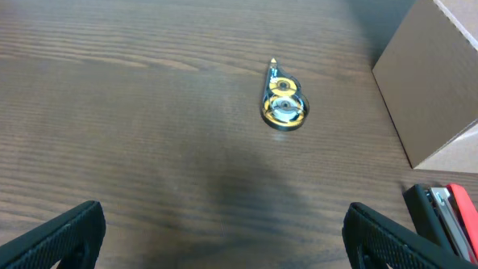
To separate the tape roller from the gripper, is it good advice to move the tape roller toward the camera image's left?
no
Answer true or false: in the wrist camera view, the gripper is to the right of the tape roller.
false
